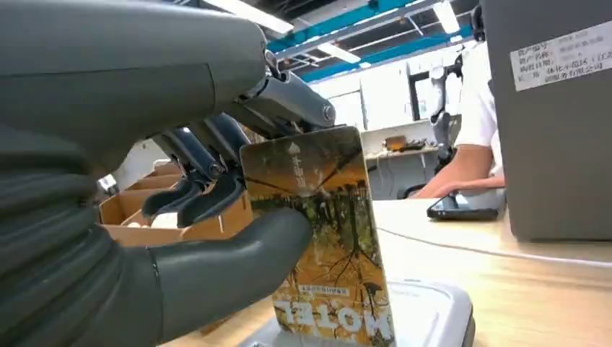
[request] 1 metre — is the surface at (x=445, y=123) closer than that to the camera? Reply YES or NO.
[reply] NO
